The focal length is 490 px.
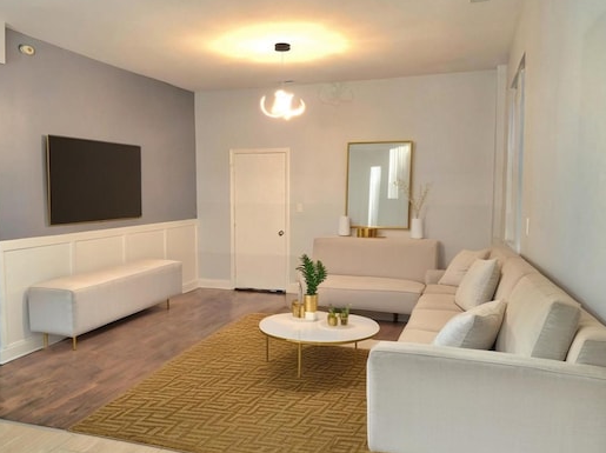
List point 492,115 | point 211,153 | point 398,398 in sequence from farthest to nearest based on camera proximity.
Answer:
point 211,153 > point 492,115 > point 398,398

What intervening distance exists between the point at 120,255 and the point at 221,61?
234 centimetres

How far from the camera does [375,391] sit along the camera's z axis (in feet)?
7.19

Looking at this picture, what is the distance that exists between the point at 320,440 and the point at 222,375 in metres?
1.14

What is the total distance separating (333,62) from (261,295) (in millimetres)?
3048

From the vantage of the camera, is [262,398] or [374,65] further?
[374,65]

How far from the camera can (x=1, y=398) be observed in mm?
3240

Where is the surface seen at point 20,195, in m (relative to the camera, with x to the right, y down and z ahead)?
(-2.38, -0.26, 4.13)

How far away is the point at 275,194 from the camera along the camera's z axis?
6.62 meters

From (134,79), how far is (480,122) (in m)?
3.98

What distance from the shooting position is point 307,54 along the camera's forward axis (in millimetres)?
4904

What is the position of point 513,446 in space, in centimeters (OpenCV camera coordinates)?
(85, 89, 201)

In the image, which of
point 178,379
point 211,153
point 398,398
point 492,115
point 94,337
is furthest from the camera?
point 211,153

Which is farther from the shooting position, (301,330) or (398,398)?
(301,330)

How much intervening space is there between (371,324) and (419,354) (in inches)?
65.1

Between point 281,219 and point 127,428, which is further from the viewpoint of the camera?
point 281,219

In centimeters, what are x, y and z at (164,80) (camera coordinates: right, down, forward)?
(-169, -178, 601)

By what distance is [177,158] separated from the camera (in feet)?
21.0

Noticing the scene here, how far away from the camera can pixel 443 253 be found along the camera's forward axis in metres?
5.94

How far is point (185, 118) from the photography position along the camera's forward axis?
659 centimetres

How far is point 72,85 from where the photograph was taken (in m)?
4.67

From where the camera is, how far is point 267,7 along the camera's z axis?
3604mm

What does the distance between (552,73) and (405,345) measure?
1.83 meters
